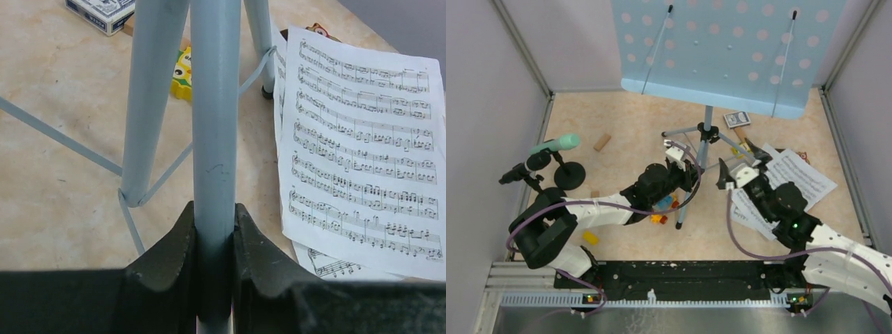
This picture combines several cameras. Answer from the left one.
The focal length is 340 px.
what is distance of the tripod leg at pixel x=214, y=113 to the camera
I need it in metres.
0.091 metres
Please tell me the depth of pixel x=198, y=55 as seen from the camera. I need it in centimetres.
8.7 centimetres
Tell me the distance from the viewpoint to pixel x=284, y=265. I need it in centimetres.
8.1 centimetres
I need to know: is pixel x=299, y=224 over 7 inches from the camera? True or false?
true
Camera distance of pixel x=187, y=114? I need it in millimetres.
357 millimetres
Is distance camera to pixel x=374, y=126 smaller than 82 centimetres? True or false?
true
